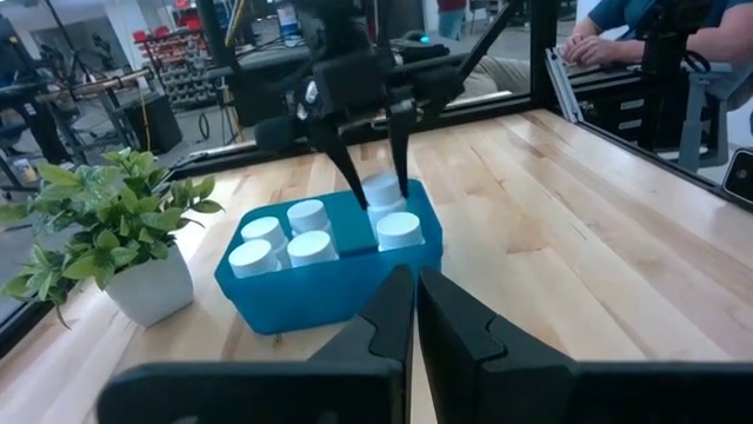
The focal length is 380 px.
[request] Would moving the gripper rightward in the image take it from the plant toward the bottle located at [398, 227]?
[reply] Yes
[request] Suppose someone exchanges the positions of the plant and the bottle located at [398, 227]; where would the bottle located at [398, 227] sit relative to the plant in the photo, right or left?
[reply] Left
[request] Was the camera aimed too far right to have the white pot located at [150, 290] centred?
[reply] Yes
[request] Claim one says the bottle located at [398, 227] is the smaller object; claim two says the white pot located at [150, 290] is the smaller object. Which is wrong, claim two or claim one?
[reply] Claim two
